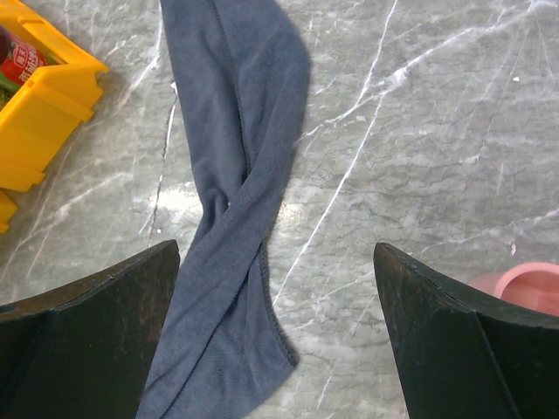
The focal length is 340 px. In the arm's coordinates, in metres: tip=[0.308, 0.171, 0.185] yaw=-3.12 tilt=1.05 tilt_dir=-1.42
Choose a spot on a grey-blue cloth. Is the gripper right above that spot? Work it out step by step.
Grey-blue cloth: at (239, 58)
Where the gripper would land: (322, 258)
Error right in the image ≈ -0.080 m
Error up in the image ≈ 0.200 m
Image right, in the arm's axes = (cos(yaw), sin(yaw)) = (cos(-3.12), sin(-3.12)) = (-1.000, -0.022)
Image up, in the arm's axes = (-sin(yaw), cos(yaw)) = (0.022, -1.000)
Move = error right * image right + error up * image up = -0.080 * (-1.000, -0.022) + 0.200 * (0.022, -1.000) = (0.084, -0.198) m
Target = tip + move = (0.308, 0.171) + (0.084, -0.198) = (0.392, -0.027) m
Distance to move = sqrt(0.084^2 + (-0.198)^2) = 0.215 m
Lined up (within 0.02 m)? 0.215 >= 0.02, so no
